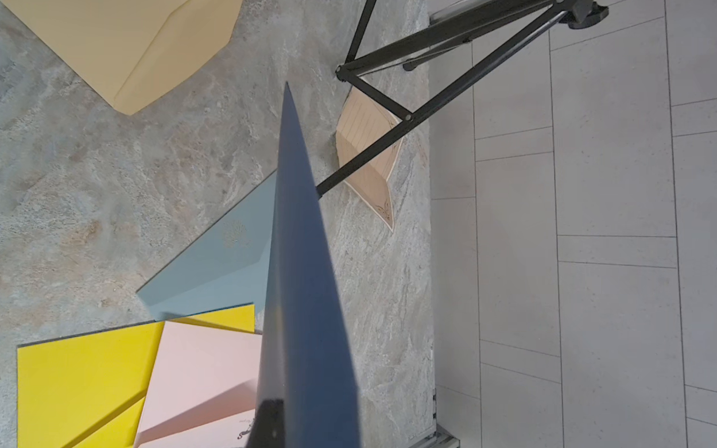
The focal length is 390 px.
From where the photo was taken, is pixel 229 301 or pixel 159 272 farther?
pixel 229 301

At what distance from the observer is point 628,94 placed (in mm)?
595

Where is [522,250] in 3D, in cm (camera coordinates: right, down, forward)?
(25.6, 3.7, 68.6)

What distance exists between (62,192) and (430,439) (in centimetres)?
66.4

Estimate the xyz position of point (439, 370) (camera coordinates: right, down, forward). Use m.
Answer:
(0.143, 0.257, 0.784)

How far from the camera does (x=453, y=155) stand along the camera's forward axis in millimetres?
754

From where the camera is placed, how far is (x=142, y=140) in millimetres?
326

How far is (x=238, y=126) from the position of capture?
0.405 m

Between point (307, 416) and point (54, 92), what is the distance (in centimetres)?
33.8

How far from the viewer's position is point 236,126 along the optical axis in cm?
40.2

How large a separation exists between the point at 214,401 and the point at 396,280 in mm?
327

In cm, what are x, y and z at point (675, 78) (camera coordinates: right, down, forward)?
(39.9, -17.8, 56.5)

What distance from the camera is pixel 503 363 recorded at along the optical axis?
0.712 m

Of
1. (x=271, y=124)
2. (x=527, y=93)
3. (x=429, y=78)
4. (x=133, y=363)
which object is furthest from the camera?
(x=429, y=78)

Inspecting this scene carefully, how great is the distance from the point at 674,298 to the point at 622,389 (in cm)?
13.5

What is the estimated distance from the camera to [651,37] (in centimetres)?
57.7

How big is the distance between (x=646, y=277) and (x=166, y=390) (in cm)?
61.4

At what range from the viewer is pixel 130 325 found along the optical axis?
32.3 centimetres

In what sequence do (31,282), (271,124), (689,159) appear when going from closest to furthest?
(31,282) < (271,124) < (689,159)

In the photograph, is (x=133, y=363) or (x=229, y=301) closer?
(x=133, y=363)

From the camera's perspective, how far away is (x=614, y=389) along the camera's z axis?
0.619 m

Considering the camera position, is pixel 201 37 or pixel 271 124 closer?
pixel 201 37

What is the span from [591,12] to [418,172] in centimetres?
35.1
